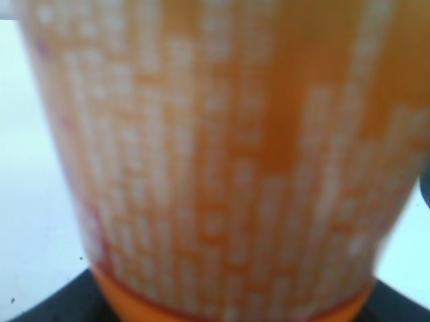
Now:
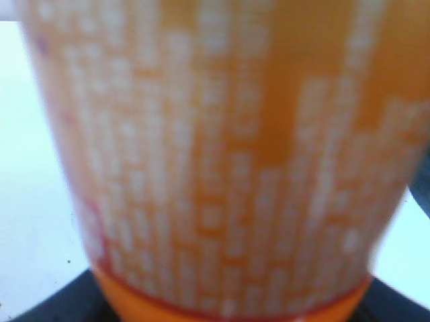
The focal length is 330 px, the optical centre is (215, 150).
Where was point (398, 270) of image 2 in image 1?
[407, 272]
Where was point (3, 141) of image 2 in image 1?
[14, 139]
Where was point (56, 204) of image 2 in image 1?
[67, 202]
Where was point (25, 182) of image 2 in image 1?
[37, 180]
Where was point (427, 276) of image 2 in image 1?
out of view
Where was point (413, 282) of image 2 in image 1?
[423, 285]
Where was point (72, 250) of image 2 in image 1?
[84, 248]
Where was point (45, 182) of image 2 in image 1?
[56, 180]
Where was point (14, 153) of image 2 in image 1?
[26, 151]
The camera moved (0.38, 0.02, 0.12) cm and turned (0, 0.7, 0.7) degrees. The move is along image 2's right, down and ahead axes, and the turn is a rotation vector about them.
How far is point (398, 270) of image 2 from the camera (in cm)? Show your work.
In image 1: (407, 272)
Lens distortion: small
Without the rotation = (407, 272) rotated by (0, -0.7, -0.7) degrees = (403, 269)
Shift in x = 403 - 398 = 5 px, too small to triangulate
Estimated depth: about 17.0 cm
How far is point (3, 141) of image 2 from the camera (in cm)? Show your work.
In image 1: (14, 139)
Lens distortion: small
Without the rotation = (14, 139) rotated by (0, -0.7, -0.7) degrees = (8, 141)
Shift in x = 8 - 3 = 5 px, too small to triangulate
Estimated depth: about 24.1 cm
